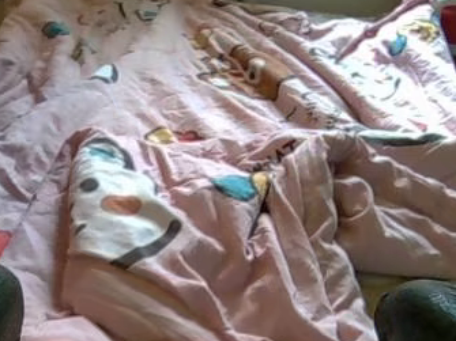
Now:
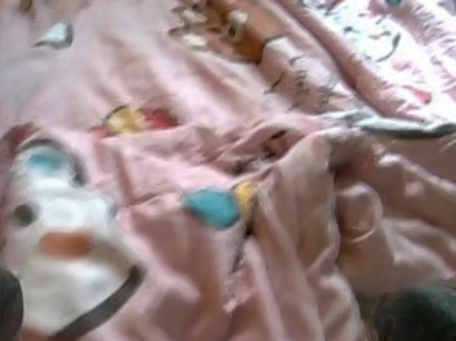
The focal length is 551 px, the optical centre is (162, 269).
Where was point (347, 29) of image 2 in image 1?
[354, 74]
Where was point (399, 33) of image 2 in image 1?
[400, 77]
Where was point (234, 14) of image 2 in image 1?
[254, 60]
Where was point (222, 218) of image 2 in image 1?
[242, 193]
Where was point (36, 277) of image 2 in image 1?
[98, 224]
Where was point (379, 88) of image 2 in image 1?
[379, 117]
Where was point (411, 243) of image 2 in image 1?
[400, 225]
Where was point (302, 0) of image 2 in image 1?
[314, 50]
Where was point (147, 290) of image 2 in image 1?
[184, 236]
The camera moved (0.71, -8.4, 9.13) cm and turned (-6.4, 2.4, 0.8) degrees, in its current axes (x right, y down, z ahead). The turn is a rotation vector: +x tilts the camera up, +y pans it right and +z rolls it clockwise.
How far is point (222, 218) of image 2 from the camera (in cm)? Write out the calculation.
Match in image 1: (242, 193)
Lens distortion: small
Corrected for the turn = (242, 193) rotated by (6.4, -2.4, -0.8) degrees = (219, 129)
Disparity in y = 129 - 218 = -89 px
Pixels from centre = 129 - 269 = -140 px
Depth = (focal length * move down - pixels from centre * move ahead) / disparity = (551 * (-8.4) - (-140) * 9.13) / (-89) = (-4628.4 - (-1278.2)) / (-89) = -3350.2 / (-89) = 37.6 cm
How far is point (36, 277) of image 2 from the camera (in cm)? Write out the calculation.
Match in image 1: (98, 224)
Lens distortion: small
Corrected for the turn = (98, 224) rotated by (6.4, -2.4, -0.8) degrees = (72, 162)
Disparity in y = 162 - 277 = -115 px
Pixels from centre = 162 - 269 = -107 px
Depth = (focal length * move down - pixels from centre * move ahead) / disparity = (551 * (-8.4) - (-107) * 9.13) / (-115) = (-4628.4 - (-976.91)) / (-115) = -3651.49 / (-115) = 31.8 cm
